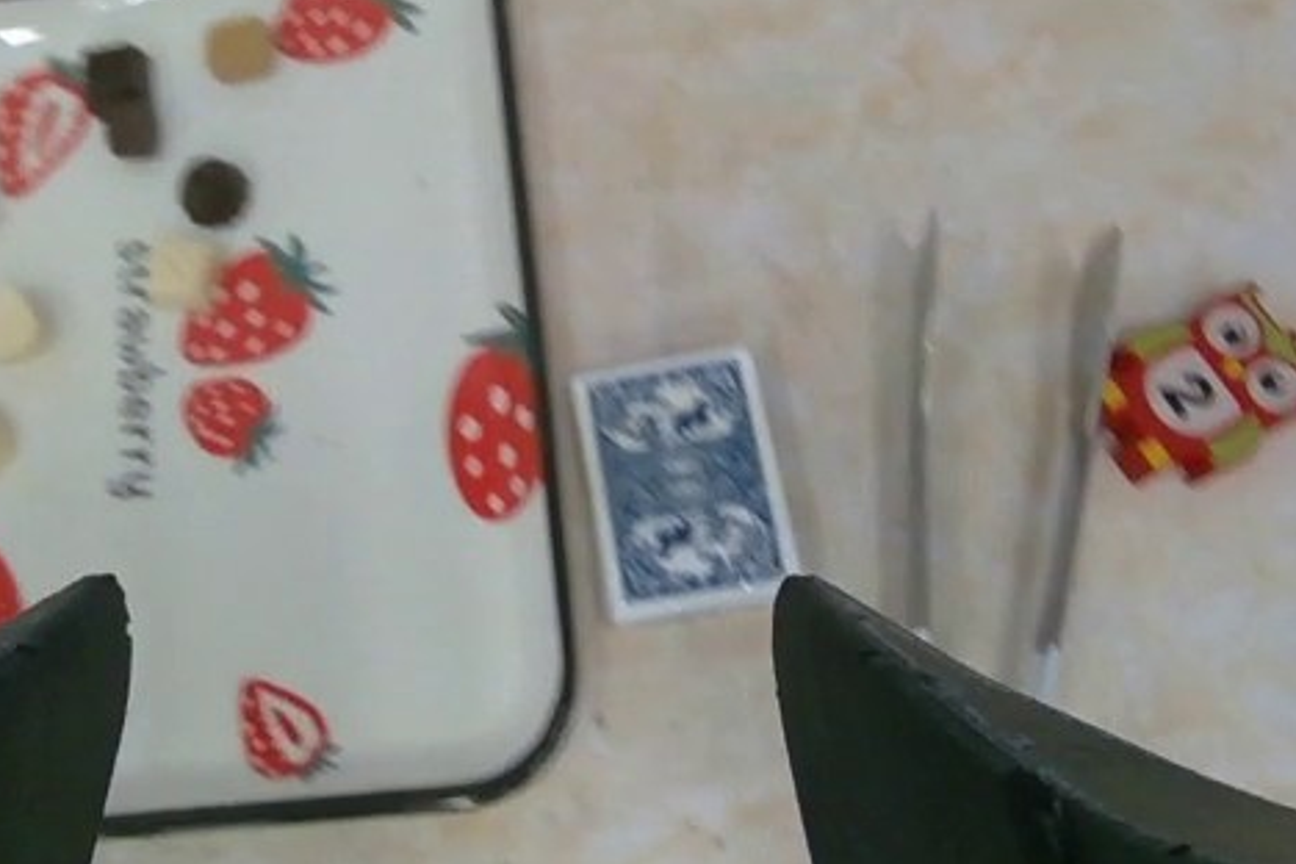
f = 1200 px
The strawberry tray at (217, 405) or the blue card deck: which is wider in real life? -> the strawberry tray
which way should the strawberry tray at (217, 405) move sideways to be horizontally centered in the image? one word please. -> right
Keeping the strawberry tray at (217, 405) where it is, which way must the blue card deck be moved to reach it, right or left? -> left
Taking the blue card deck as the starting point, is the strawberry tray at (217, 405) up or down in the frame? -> up
